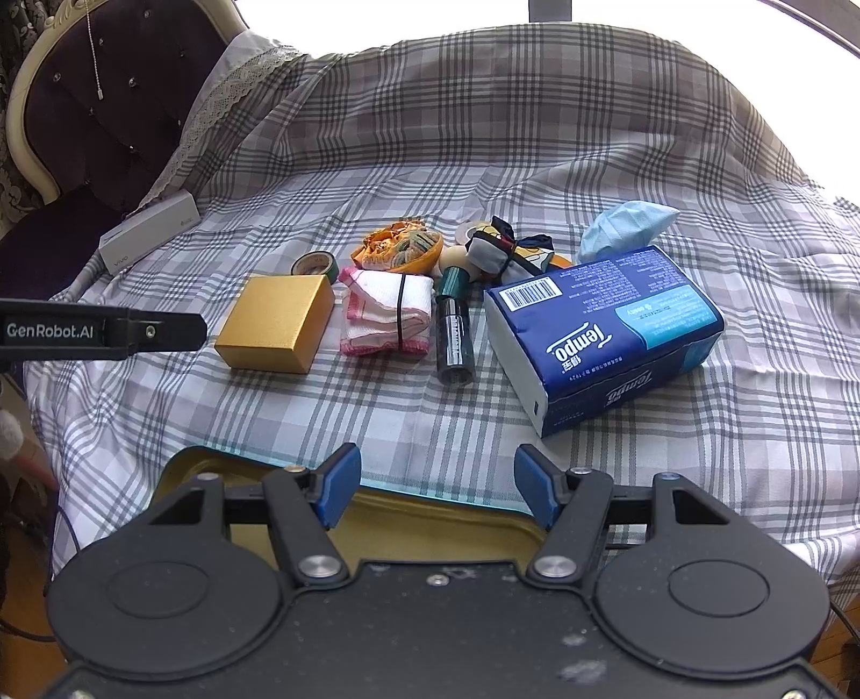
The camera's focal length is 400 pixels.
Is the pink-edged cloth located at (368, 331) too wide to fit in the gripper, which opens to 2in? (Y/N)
Y
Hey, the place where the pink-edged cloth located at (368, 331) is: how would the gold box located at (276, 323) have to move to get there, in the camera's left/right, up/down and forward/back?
right 3.4in; down 0.3in; back 0.9in
